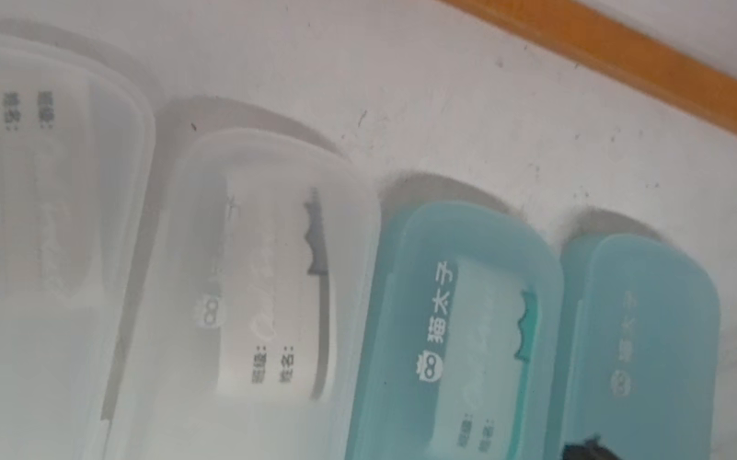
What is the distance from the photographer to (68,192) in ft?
0.581

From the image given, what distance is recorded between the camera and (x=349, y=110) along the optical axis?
0.228 meters

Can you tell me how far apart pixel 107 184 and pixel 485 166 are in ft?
0.486

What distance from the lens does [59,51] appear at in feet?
0.568

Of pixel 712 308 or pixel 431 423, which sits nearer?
pixel 431 423

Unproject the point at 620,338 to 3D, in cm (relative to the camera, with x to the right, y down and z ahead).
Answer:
(9.5, 3.6, 28.0)

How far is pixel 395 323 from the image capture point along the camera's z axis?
0.761ft

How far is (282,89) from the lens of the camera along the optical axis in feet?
0.702

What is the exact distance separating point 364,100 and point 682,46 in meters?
0.165

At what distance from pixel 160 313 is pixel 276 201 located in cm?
5.2

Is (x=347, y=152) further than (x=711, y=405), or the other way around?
(x=711, y=405)

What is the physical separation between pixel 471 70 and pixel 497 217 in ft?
0.181

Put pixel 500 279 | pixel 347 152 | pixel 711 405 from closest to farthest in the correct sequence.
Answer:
1. pixel 347 152
2. pixel 500 279
3. pixel 711 405

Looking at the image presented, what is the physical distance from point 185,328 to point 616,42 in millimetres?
195

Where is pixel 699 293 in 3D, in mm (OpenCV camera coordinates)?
(133, 21, 302)

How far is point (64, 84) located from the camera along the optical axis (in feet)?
0.573

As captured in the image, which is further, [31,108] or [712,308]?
[712,308]

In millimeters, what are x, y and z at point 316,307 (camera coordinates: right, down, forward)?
(-20, 24, 222)

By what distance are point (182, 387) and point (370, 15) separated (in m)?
0.141

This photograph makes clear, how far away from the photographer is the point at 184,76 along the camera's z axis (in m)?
0.195

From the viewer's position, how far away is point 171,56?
0.192m

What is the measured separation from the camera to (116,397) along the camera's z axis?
189mm

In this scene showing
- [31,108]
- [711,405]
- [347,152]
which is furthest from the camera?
[711,405]
